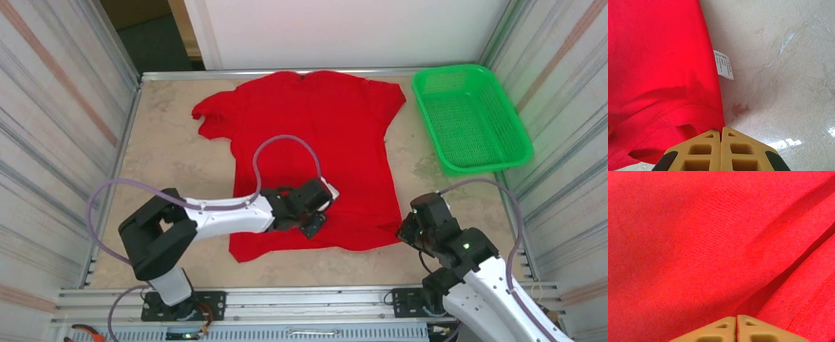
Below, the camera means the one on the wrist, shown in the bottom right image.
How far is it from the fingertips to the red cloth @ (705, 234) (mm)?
65mm.
